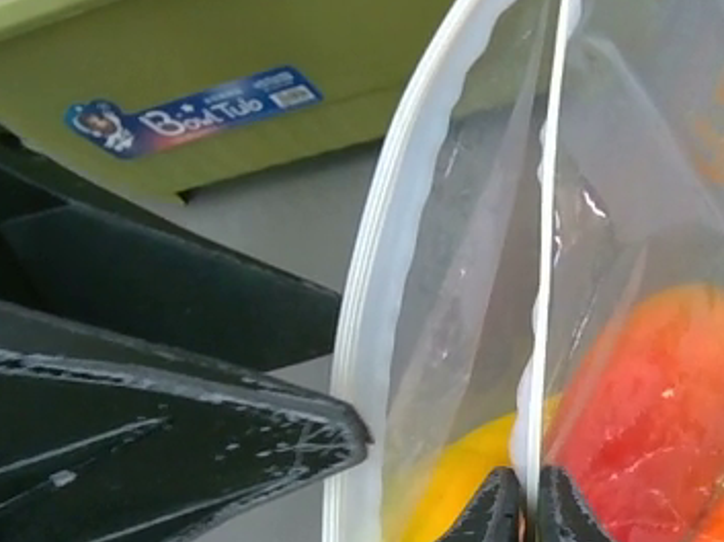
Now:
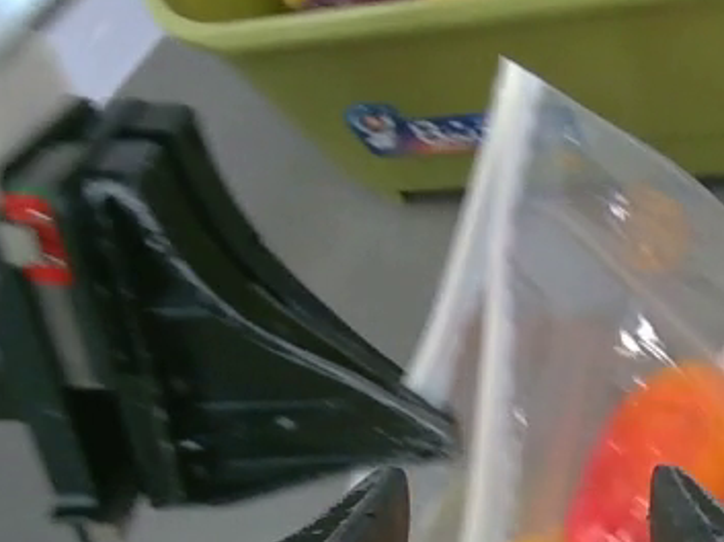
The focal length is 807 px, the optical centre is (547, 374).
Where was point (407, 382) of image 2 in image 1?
moved
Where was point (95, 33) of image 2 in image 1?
out of view
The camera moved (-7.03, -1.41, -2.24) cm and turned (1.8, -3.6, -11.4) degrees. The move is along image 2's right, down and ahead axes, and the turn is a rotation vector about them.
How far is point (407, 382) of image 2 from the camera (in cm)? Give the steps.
Match in image 1: it moved, so can't triangulate
Estimated depth ≈ 24.1 cm
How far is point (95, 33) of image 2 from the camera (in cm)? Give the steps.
Match in image 1: out of view, so can't triangulate
Estimated depth ≈ 67.7 cm
